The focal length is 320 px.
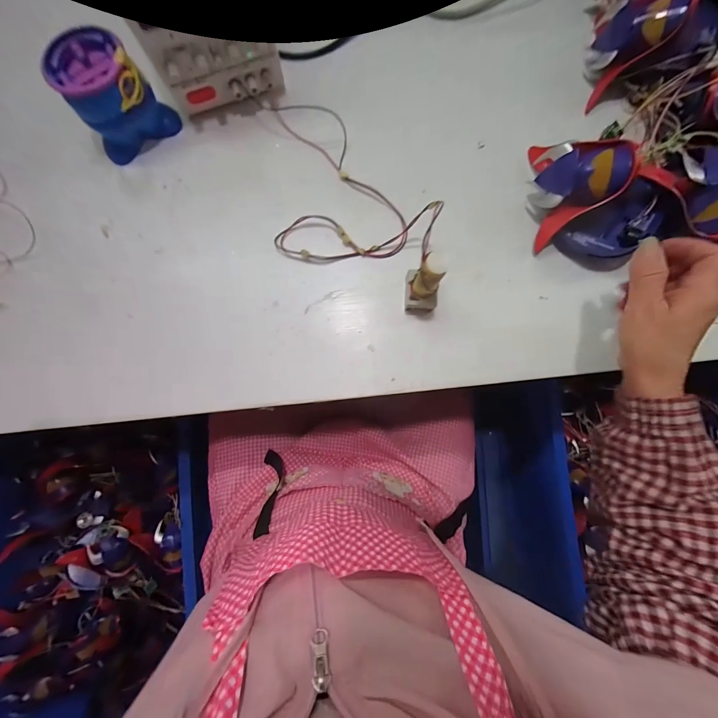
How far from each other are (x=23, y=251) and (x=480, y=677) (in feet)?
1.920

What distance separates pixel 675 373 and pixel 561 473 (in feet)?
0.965

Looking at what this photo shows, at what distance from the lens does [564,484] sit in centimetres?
49.0

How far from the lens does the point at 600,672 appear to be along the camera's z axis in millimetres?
191

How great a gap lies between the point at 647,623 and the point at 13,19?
92.0cm

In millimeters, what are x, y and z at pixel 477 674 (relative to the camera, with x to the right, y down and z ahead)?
(66, 176, 178)

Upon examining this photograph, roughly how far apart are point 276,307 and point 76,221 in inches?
9.84

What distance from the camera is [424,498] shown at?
1.586ft

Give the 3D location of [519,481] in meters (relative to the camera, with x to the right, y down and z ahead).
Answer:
(0.317, 0.242, 0.629)

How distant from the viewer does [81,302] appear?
0.357 metres

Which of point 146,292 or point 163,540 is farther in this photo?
point 163,540

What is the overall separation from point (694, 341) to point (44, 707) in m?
1.081

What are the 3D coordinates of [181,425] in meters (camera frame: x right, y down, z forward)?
(-0.324, 0.122, 0.581)

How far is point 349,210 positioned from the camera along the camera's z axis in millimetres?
377

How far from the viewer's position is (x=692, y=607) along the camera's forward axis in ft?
0.797

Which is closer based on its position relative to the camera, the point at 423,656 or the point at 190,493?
the point at 423,656

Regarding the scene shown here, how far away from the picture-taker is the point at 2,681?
1.857ft

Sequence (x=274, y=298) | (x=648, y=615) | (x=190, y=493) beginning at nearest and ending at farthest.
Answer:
1. (x=648, y=615)
2. (x=274, y=298)
3. (x=190, y=493)

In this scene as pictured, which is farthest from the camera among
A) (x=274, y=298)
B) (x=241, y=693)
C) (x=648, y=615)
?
(x=274, y=298)

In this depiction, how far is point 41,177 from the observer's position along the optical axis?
37.1 cm

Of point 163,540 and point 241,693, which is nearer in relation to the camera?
point 241,693

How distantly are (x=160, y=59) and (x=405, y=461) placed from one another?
1.885 ft

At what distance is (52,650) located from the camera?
59.2 centimetres
